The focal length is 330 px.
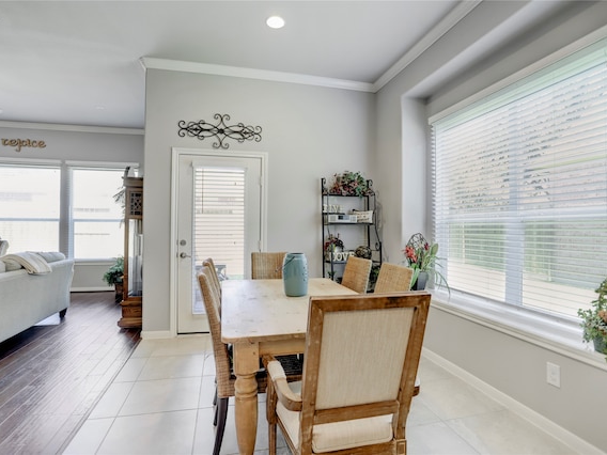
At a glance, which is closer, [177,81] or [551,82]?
[551,82]

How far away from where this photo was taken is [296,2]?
8.39 feet

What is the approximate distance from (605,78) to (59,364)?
176 inches

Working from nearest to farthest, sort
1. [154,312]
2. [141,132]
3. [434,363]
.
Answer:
[434,363] < [154,312] < [141,132]

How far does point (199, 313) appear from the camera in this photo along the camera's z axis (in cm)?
360

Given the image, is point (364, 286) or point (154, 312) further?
point (154, 312)

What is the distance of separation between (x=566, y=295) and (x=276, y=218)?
2.69 m

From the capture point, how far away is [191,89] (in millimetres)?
3581

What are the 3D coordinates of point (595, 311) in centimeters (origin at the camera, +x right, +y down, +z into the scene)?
(155, 45, 173)

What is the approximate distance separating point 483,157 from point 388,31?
4.64ft

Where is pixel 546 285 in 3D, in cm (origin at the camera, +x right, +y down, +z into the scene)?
(164, 39, 220)

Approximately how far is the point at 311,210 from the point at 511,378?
8.07ft

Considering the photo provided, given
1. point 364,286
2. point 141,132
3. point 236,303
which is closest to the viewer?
point 236,303

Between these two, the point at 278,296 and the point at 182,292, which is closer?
the point at 278,296

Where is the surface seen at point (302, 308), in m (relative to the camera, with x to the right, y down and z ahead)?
(0.00, 0.45, 1.84)

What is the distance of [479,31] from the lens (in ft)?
7.98

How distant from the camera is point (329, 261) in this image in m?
3.76

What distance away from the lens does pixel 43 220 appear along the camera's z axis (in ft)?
18.8

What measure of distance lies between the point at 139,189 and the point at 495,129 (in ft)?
12.2

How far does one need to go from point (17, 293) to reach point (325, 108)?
147 inches

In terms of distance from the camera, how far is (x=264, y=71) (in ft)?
12.1

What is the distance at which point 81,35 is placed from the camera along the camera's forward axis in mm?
3037

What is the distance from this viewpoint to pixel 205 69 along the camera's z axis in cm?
359
